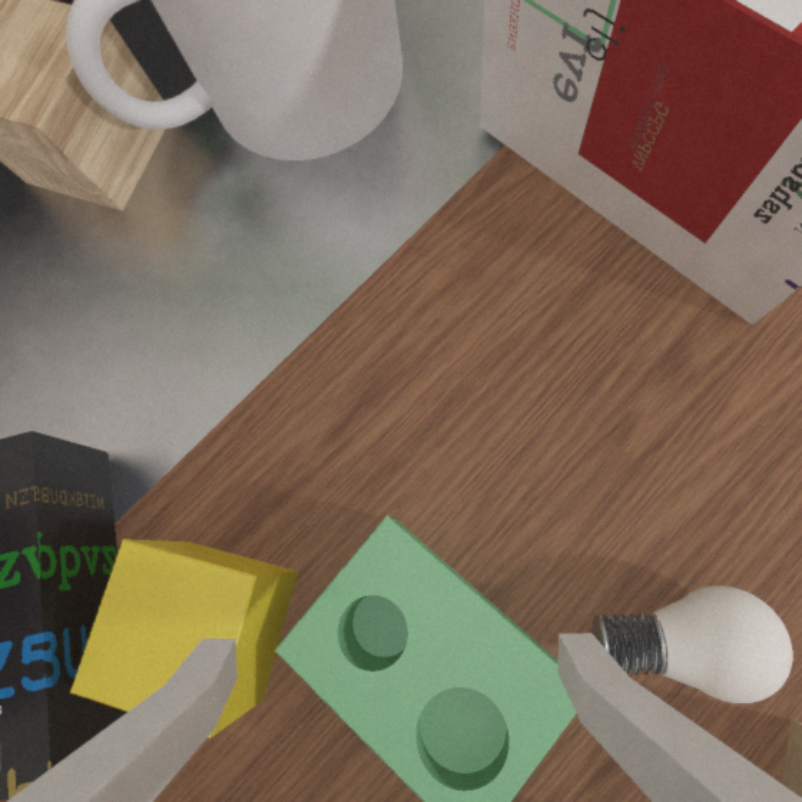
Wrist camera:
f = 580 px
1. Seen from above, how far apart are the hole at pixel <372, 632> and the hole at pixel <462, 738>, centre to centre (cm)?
Approximately 3.6 centimeters
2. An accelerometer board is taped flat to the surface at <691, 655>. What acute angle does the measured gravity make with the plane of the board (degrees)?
Approximately 66 deg
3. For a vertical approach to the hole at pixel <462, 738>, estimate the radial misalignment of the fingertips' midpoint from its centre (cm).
Approximately 2.9 centimeters
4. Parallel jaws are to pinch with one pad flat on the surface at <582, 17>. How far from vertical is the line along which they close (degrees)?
Approximately 90 deg
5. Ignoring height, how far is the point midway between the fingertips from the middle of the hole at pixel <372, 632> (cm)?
Approximately 1.2 centimeters
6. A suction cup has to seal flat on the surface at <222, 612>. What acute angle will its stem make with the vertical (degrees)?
Approximately 0 deg
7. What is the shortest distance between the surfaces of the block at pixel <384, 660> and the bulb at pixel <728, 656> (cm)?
Approximately 0.7 centimeters
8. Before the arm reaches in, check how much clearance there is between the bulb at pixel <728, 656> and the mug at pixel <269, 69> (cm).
Approximately 20.4 centimeters
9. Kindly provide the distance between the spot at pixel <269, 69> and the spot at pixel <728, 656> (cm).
Approximately 23.2 centimeters
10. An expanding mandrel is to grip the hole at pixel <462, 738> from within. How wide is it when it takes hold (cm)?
Approximately 2.5 centimeters
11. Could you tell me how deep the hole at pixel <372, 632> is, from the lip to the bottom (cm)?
Approximately 2.4 centimeters
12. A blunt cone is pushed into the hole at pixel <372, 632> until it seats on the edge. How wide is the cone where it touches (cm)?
Approximately 2.1 centimeters
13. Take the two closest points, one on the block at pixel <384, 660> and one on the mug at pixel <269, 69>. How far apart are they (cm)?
Approximately 15.7 centimeters
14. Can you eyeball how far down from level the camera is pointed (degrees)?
Approximately 74 deg
